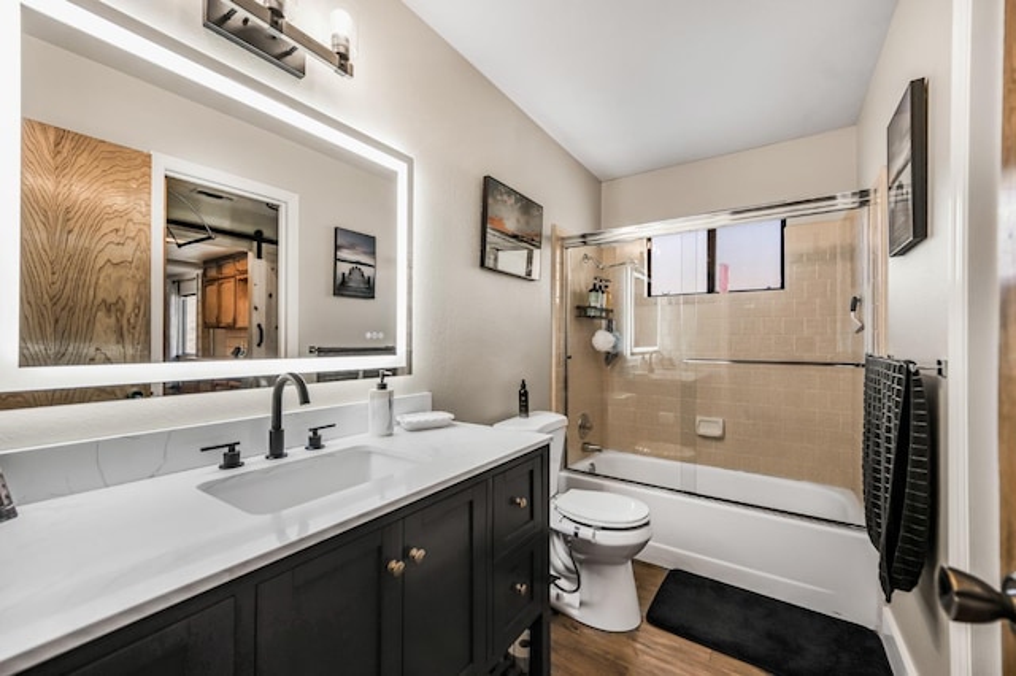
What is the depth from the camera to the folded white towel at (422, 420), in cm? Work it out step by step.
Edge pixels: (397, 424), (454, 417)
Real size parallel to the image plane ≈ 20.9 cm
Size in the image = √((454 - 397)² + (424 - 417)²) = 57 px
Focal length ≈ 440 px
Depth = focal length · real size / size in the image = 440 · 20.9 / 57 = 161.3 cm
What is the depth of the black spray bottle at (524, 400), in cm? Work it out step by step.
Edge pixels: (523, 378), (523, 417)
Real size parallel to the image plane ≈ 21.0 cm
Size in the image = 417 - 378 = 39 px
Depth = focal length · real size / size in the image = 440 · 21.0 / 39 = 236.9 cm
